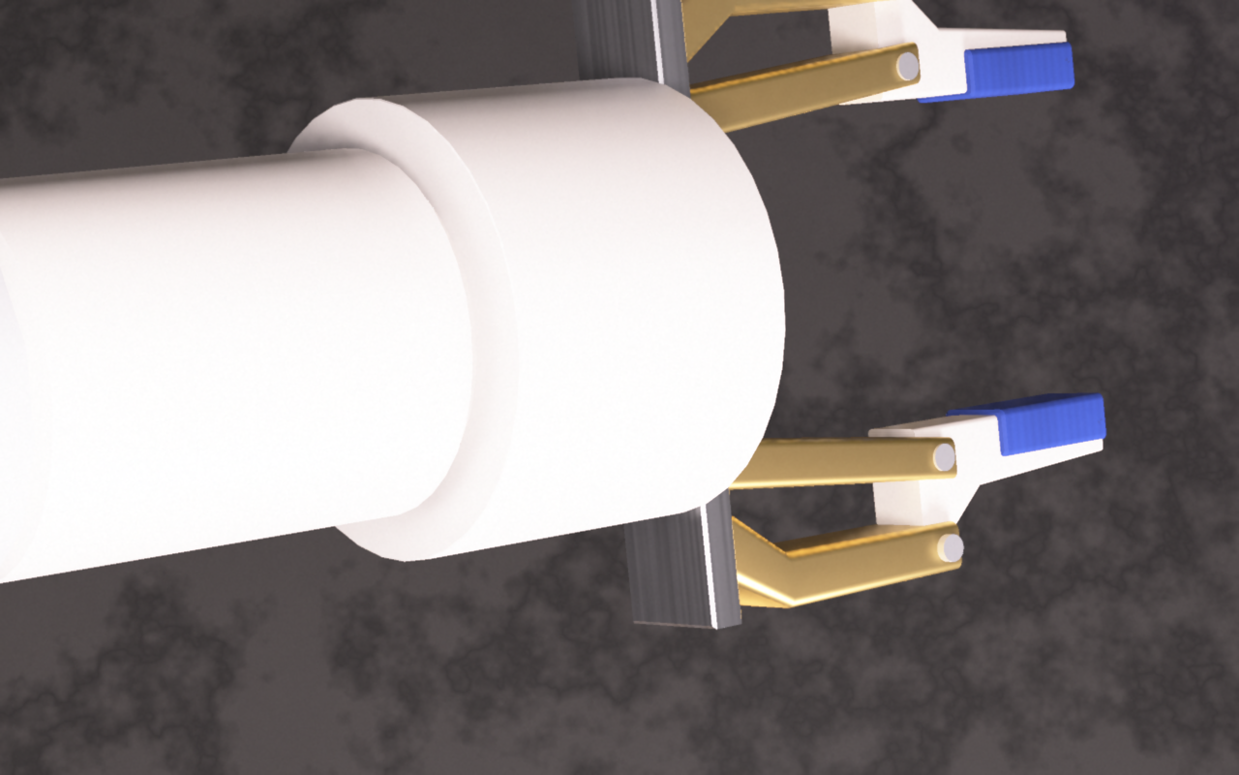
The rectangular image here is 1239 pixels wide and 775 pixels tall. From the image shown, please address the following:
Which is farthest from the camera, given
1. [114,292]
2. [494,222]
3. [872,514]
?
[872,514]

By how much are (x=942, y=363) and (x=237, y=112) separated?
1.198ft

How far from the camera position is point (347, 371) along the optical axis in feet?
1.508

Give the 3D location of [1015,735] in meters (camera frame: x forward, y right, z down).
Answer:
(1.576, 0.185, 0.162)

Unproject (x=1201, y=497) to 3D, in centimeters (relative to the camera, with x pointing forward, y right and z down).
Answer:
(160.4, 27.7, 5.2)

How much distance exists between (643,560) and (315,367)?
0.094 metres

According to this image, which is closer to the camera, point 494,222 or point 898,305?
point 494,222

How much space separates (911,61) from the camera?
54.9 cm

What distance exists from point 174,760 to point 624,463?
3.664 ft

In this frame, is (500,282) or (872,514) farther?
(872,514)

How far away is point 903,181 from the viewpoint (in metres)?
1.644

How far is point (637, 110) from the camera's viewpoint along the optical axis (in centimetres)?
50.2

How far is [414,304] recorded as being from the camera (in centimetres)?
46.7

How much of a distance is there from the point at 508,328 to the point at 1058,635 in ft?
3.760

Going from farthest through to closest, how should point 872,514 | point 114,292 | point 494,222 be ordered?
point 872,514
point 494,222
point 114,292

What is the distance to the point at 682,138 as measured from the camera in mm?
500

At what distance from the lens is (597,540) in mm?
1600

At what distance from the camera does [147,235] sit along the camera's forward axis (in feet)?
1.468

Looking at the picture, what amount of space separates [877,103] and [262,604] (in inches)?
15.18

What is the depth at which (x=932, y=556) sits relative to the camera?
0.553 metres

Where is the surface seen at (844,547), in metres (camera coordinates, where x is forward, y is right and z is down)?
(0.541, 0.036, 0.026)

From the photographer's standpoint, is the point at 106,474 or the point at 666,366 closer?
the point at 106,474

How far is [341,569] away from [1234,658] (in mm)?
423
